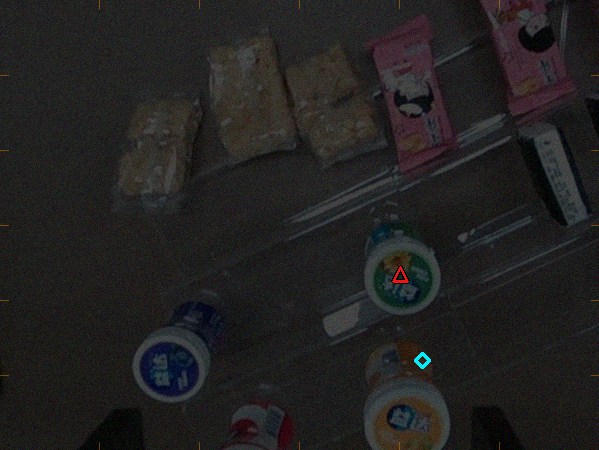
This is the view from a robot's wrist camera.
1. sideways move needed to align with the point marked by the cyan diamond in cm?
6.4 cm to the right.
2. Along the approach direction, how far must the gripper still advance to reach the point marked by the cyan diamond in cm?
~25.3 cm.
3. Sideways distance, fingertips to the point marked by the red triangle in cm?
4.6 cm to the right.
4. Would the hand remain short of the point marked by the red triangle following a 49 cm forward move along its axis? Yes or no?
No.
